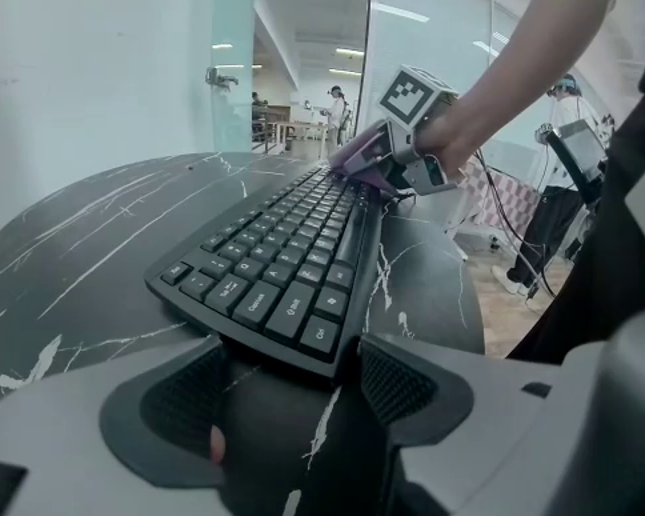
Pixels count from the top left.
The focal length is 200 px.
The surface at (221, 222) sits 0.156 m from the camera.
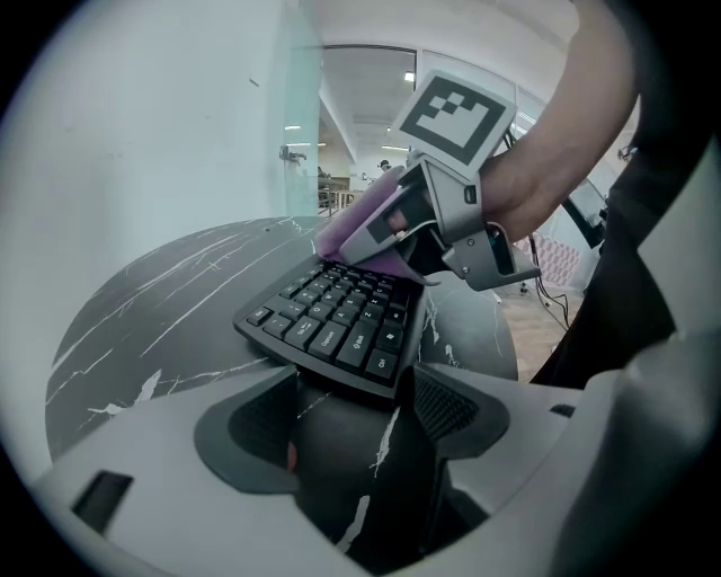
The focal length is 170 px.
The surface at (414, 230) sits 0.129 m from the camera.
